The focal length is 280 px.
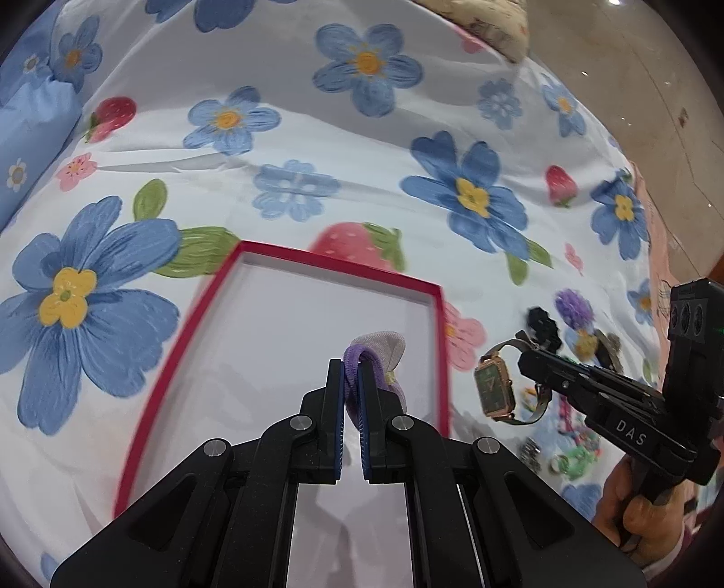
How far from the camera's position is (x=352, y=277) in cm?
28.4

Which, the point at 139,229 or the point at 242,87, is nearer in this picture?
the point at 139,229

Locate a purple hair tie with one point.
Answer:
(354, 360)

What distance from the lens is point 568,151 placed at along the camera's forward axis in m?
0.435

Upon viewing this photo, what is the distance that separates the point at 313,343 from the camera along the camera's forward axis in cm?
23.9

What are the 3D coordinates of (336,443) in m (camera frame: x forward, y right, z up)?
(0.067, -0.003, -0.039)

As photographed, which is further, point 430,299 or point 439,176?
point 439,176

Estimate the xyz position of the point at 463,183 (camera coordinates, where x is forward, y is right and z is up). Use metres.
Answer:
(0.446, 0.207, 0.206)

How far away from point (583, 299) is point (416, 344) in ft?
1.148

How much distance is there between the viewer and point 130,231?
9.39 inches

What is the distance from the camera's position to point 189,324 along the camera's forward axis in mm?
199

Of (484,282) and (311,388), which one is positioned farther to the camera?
(484,282)

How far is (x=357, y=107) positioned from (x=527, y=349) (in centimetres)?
40.4

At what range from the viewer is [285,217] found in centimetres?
33.0

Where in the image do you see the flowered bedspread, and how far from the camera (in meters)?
(317, 113), 0.364 meters

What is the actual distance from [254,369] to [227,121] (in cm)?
35.5

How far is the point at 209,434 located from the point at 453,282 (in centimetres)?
29.5

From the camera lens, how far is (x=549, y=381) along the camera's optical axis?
139 mm

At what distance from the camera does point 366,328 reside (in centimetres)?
25.9
